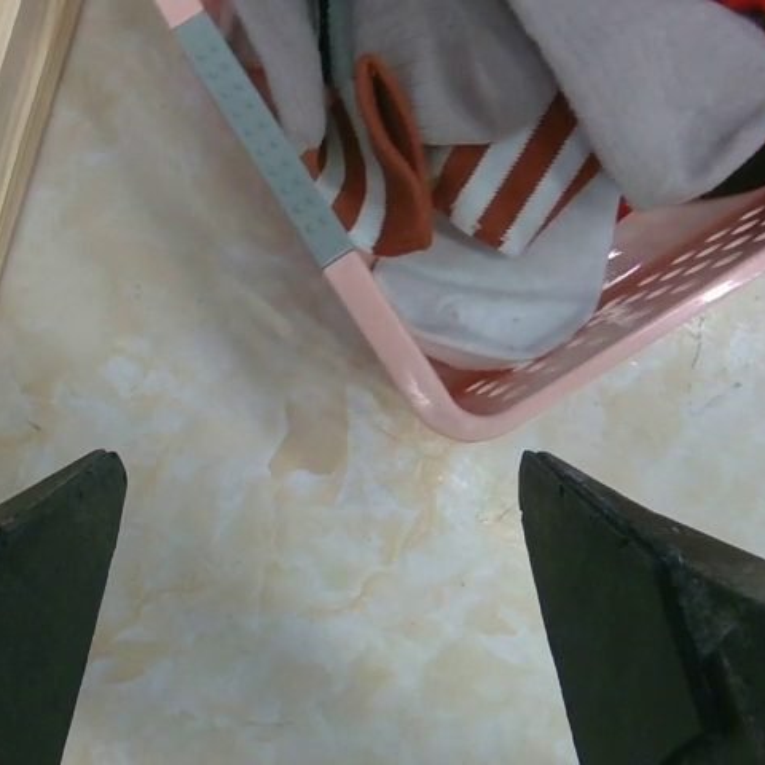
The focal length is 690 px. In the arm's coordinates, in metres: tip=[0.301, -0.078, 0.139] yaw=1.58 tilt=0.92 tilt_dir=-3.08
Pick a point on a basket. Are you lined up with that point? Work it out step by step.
Basket: at (480, 402)
Where the gripper would land if lowered vertically: (339, 448)
Error right in the picture ≈ 0.044 m
Error up in the picture ≈ 0.017 m
Picture right, in the arm's axes = (cos(yaw), sin(yaw)) = (cos(1.58), sin(1.58)) = (-0.009, 1.000)
Picture up, in the arm's axes = (-sin(yaw), cos(yaw)) = (-1.000, -0.009)
Move = error right · picture right + error up · picture up = 0.044 · (-0.009, 1.000) + 0.017 · (-1.000, -0.009) = (-0.017, 0.044) m
Target = tip + move = (0.301, -0.078) + (-0.017, 0.044) = (0.284, -0.034) m
Length of the move = √((-0.017)² + 0.044²) = 0.047 m
Lined up (within 0.02 m)? 0.047 ≥ 0.02, so no
